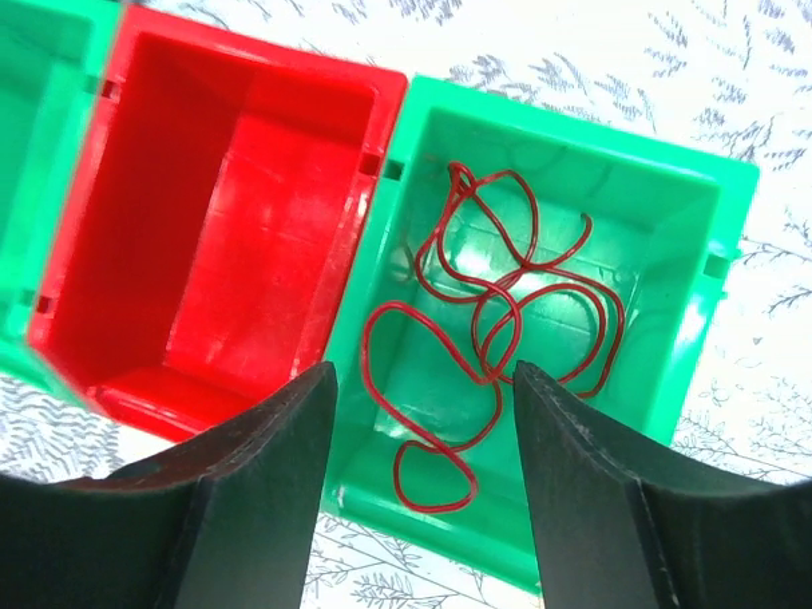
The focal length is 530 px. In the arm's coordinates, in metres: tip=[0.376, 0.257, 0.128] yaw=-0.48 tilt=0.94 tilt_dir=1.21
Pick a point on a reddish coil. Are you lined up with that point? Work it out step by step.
Reddish coil: pixel (464, 188)
Going straight down, the gripper lands at: (464, 361)
Gap right in the image ≈ 0.003 m
Gap up in the image ≈ 0.078 m
Image right, in the arm's axes = (cos(yaw), sin(yaw)) = (cos(-0.48), sin(-0.48)) = (0.887, -0.462)
Image up, in the arm's axes = (-sin(yaw), cos(yaw)) = (0.462, 0.887)
Move = gap right × image right + gap up × image up = 0.003 × (0.887, -0.462) + 0.078 × (0.462, 0.887) = (0.039, 0.068) m
New position = tip + move = (0.376, 0.257) + (0.039, 0.068) = (0.415, 0.325) m
Length of the move = √(0.039² + 0.068²) = 0.078 m
Lined up (within 0.02 m)? 0.078 ≥ 0.02, so no
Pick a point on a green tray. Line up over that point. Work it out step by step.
Green tray: pixel (666, 205)
Going straight down, the gripper lands at: (464, 361)
Gap right in the image ≈ 0.083 m
Gap up in the image ≈ 0.061 m
Image right, in the arm's axes = (cos(yaw), sin(yaw)) = (cos(-0.48), sin(-0.48)) = (0.887, -0.462)
Image up, in the arm's axes = (-sin(yaw), cos(yaw)) = (0.462, 0.887)
Move = gap right × image right + gap up × image up = 0.083 × (0.887, -0.462) + 0.061 × (0.462, 0.887) = (0.102, 0.016) m
New position = tip + move = (0.376, 0.257) + (0.102, 0.016) = (0.478, 0.273) m
Length of the move = √(0.102² + 0.016²) = 0.103 m
Already lined up (within 0.02 m)? 0.103 ≥ 0.02, so no
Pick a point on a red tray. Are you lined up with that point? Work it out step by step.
Red tray: pixel (233, 155)
Going straight down, the gripper lands at: (464, 361)
Gap right in the image ≈ -0.121 m
Gap up in the image ≈ 0.107 m
Image right, in the arm's axes = (cos(yaw), sin(yaw)) = (cos(-0.48), sin(-0.48)) = (0.887, -0.462)
Image up, in the arm's axes = (-sin(yaw), cos(yaw)) = (0.462, 0.887)
Move = gap right × image right + gap up × image up = -0.121 × (0.887, -0.462) + 0.107 × (0.462, 0.887) = (-0.058, 0.151) m
New position = tip + move = (0.376, 0.257) + (-0.058, 0.151) = (0.318, 0.408) m
Length of the move = √((-0.058)² + 0.151²) = 0.162 m
Lined up (within 0.02 m)? 0.162 ≥ 0.02, so no
